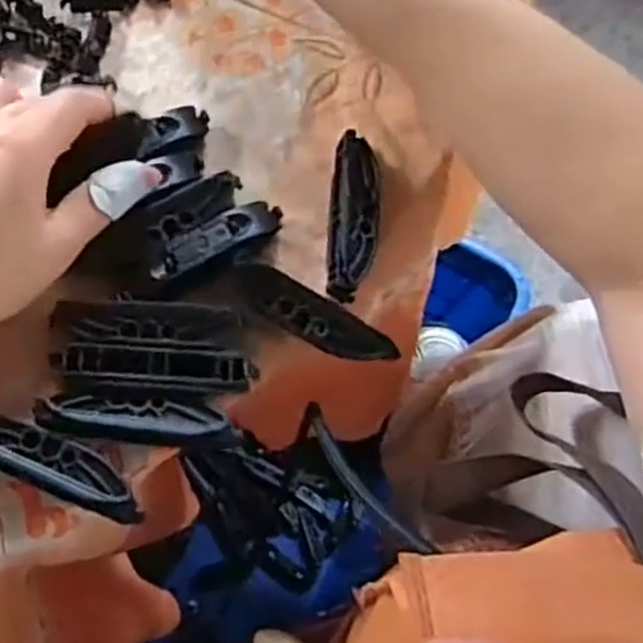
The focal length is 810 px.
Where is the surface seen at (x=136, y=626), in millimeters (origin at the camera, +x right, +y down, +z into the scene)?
(-142, 225, 619)

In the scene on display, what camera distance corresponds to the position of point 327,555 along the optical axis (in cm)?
111.0

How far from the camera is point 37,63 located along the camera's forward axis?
36.9 centimetres

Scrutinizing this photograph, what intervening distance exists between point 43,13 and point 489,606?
0.32 m

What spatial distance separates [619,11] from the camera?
1.54 metres

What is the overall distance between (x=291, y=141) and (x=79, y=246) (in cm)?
12.4

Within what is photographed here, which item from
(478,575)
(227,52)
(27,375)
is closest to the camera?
(478,575)

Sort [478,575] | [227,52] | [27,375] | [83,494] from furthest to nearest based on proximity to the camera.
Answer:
[227,52] → [27,375] → [83,494] → [478,575]

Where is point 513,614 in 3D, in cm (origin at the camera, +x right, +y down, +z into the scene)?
(5.3, 8.3, 25.4)

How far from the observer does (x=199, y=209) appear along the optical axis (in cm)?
34.7

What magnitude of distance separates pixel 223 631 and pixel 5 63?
869 millimetres

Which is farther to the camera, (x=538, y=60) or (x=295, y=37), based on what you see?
(x=295, y=37)

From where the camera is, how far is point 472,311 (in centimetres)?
105.3

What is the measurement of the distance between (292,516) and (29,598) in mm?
685

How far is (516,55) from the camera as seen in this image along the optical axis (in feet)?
1.09

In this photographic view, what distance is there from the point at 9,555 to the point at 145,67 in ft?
0.75

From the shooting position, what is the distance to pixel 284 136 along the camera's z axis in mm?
382

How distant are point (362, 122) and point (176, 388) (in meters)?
0.16

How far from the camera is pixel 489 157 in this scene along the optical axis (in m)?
0.36

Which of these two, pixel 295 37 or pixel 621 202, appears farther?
pixel 295 37

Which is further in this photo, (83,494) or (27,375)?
(27,375)

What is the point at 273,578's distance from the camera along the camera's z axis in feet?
3.58

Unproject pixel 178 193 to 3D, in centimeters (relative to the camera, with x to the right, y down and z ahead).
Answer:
(-6.4, -5.7, 35.1)
